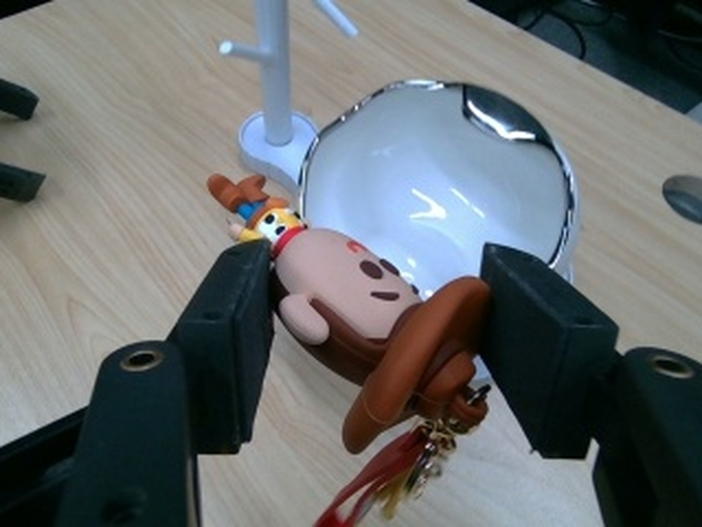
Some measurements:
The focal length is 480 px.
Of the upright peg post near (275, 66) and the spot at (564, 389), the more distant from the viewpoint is the upright peg post near (275, 66).
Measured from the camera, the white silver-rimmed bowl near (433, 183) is 27.9 centimetres away.
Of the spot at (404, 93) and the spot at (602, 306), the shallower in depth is the spot at (404, 93).
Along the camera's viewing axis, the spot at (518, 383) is 8.5 centimetres out.
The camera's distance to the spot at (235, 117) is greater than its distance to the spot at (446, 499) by 14.2 centimetres.
